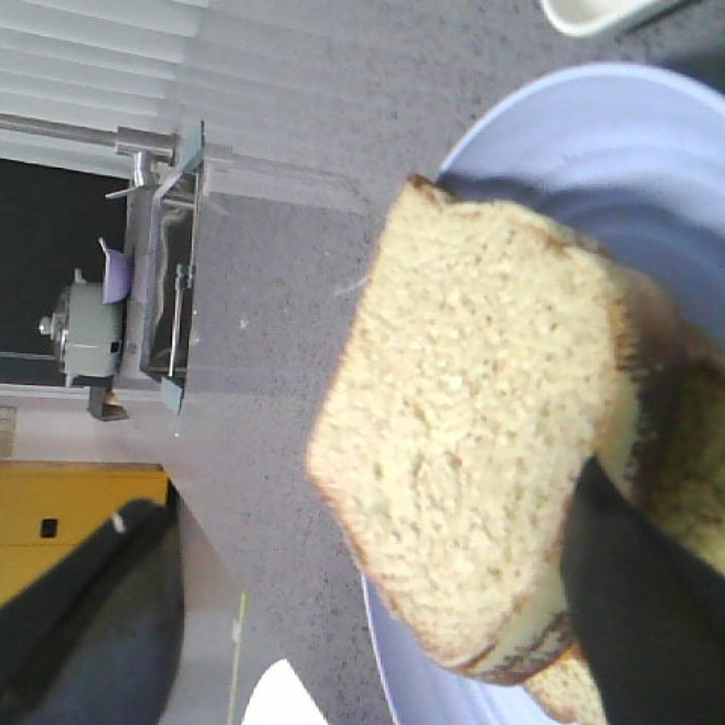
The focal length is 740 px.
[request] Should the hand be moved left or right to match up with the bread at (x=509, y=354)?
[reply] Should be right.
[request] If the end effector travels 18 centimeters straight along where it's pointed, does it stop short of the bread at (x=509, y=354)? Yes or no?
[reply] No
